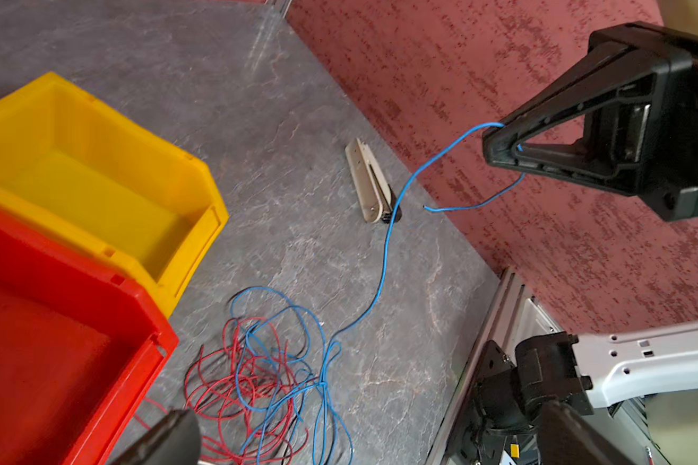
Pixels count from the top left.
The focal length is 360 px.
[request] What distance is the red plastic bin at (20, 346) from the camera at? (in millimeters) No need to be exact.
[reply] Looks like 260 millimetres.
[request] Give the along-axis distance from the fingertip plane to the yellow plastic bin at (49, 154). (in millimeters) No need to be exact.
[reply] The yellow plastic bin at (49, 154): 266 millimetres.
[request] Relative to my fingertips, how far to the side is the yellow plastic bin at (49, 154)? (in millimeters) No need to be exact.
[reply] 302 millimetres left.
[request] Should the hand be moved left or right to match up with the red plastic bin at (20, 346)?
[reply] Left for the red plastic bin at (20, 346).
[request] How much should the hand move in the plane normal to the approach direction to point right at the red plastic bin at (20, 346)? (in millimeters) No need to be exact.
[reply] Move the gripper 254 millimetres left and 106 millimetres down.
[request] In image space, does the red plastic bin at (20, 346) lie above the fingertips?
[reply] Yes.
